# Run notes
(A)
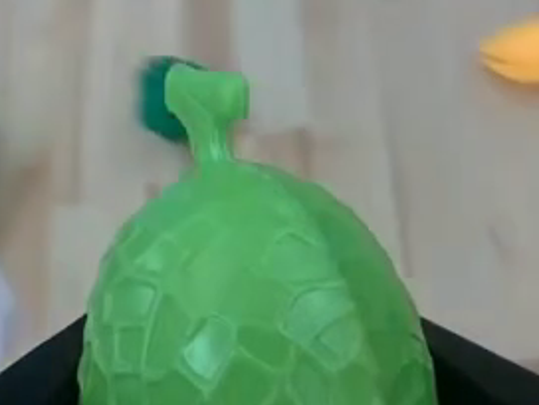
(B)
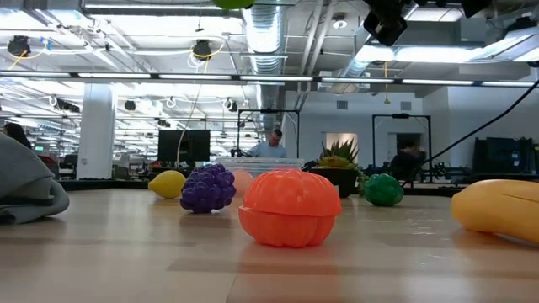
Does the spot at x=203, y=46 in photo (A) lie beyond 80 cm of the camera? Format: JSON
{"answer": false}

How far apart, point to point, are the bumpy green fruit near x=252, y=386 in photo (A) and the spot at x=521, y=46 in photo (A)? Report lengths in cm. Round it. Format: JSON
{"answer_cm": 33}

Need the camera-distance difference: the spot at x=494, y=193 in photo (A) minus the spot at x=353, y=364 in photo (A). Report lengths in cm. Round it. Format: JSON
{"answer_cm": 28}

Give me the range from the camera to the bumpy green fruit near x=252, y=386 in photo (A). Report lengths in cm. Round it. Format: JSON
{"answer_cm": 7}

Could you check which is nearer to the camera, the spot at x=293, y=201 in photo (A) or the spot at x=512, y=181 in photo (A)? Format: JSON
{"answer": "spot at x=293, y=201 in photo (A)"}

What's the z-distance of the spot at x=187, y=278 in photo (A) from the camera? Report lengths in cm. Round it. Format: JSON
{"answer_cm": 7}

